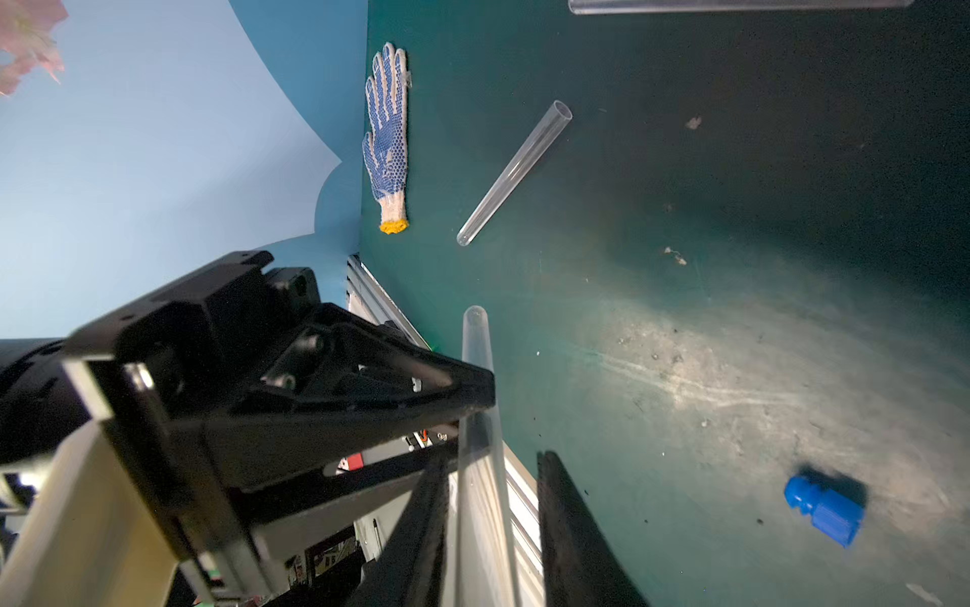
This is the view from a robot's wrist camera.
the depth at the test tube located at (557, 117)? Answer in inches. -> 9.0
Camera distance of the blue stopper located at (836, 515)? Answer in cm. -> 12.7
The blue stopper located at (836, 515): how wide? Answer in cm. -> 1.4
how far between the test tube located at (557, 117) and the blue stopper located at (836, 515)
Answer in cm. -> 22.6
